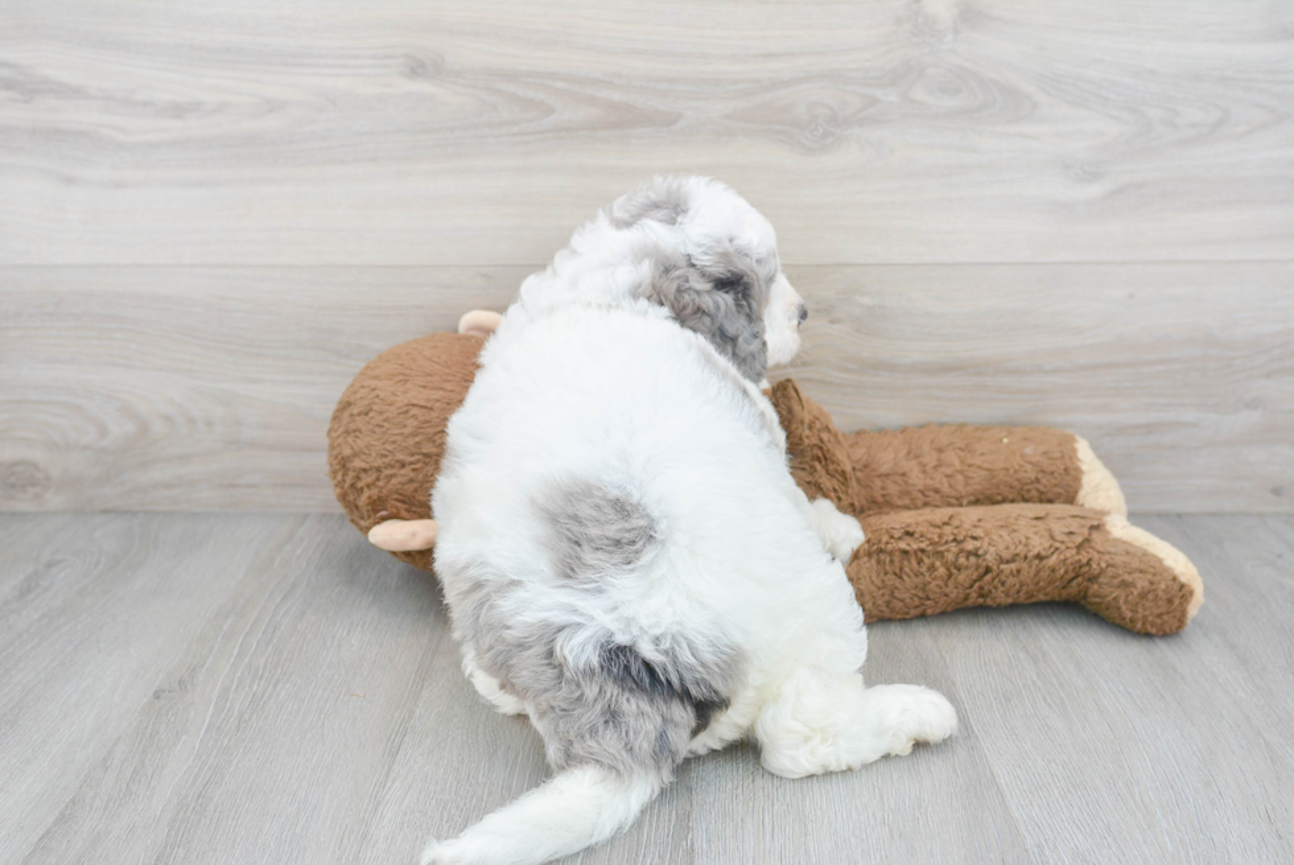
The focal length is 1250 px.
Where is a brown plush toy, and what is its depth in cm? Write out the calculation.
Position in the image: (877, 477)
Edge pixels: (336, 417), (1194, 569)
Size in pixels = √((1194 − 336)² + (569 − 417)²) = 871 px
Real size ≈ 46.0 cm
Distance = focal length × real size / size in pixels = 1250 × 46.0 / 871 = 66.0 cm
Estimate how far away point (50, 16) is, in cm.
69.5
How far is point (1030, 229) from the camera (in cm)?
70.5
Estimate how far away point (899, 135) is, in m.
0.69
